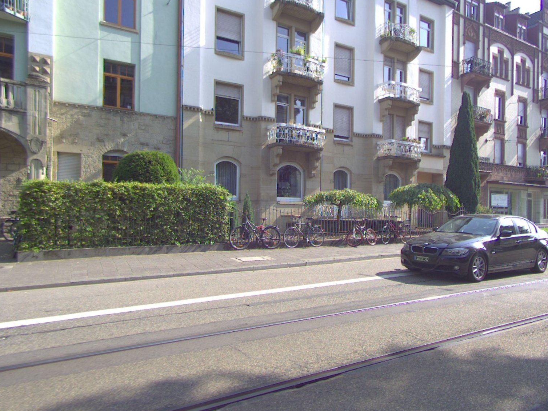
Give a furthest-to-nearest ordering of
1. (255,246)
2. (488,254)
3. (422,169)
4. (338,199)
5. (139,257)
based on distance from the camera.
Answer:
1. (422,169)
2. (338,199)
3. (255,246)
4. (139,257)
5. (488,254)

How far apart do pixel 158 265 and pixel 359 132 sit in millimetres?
16852

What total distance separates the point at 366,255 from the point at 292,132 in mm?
9959

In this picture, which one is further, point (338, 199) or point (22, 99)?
point (338, 199)

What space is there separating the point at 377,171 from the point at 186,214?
14776 millimetres

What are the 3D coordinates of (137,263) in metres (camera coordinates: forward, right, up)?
(8.60, -3.28, -1.35)

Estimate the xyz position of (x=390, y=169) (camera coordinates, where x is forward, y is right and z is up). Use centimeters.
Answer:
(2331, 753, 226)

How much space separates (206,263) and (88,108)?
9915 mm

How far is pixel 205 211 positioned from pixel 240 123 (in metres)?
8.26

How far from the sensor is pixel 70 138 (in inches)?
568

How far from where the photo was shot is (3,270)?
7691mm

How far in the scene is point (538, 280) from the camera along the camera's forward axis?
295 inches

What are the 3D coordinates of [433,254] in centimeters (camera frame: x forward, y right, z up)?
(829, 368, -110)

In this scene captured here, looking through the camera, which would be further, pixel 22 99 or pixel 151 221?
pixel 22 99

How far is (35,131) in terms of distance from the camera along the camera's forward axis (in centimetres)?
1217

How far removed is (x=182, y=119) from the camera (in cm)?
1651

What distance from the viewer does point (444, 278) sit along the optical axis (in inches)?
308

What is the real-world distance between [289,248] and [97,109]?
10.0 meters

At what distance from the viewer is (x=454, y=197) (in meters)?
17.8

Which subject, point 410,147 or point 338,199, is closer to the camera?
point 338,199

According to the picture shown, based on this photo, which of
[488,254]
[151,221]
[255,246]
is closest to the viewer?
[488,254]

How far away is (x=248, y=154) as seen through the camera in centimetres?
1848

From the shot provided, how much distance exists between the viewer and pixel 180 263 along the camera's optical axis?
879 cm
